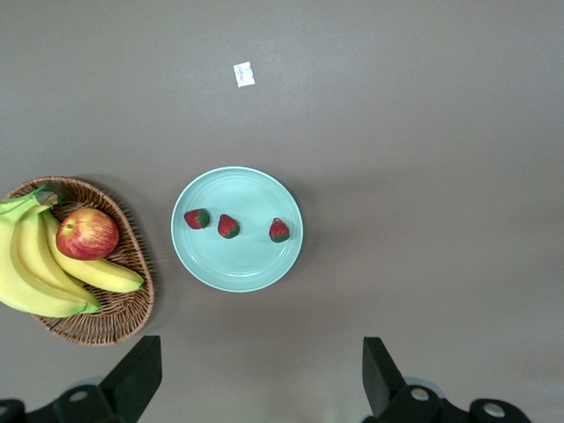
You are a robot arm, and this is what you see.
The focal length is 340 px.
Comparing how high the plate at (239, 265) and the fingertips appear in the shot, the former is higher.
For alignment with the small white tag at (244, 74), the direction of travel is left.
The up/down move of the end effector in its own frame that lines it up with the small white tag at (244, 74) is 23.1 cm up.
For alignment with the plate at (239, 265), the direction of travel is left.
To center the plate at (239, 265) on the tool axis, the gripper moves 6.3 cm left and 5.2 cm down.
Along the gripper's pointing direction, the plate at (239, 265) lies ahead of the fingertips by 38.2 cm.
